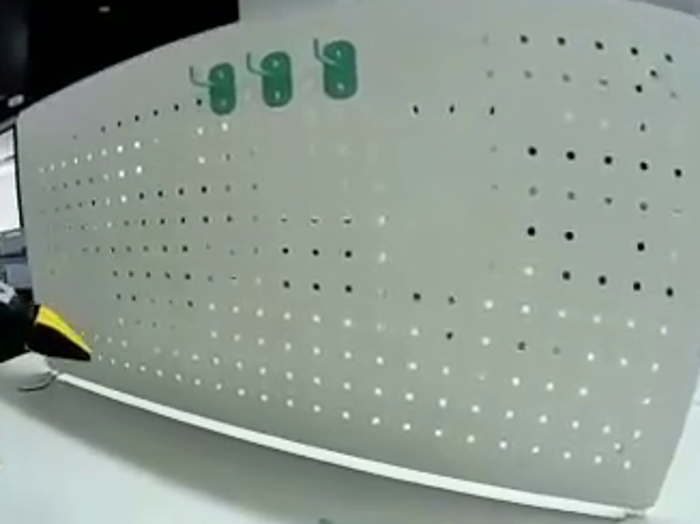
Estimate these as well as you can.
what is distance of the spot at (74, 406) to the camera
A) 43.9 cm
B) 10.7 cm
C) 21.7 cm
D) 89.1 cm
A
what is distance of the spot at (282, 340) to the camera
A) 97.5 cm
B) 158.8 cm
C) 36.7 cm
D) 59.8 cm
C
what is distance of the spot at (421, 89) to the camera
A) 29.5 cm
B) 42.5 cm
A
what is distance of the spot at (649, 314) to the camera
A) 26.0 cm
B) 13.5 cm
A
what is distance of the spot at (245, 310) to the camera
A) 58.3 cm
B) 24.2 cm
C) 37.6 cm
C
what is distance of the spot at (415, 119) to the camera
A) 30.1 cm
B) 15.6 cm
A
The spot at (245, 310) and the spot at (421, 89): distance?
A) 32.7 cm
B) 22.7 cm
B
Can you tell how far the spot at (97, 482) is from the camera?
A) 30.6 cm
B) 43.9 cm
A
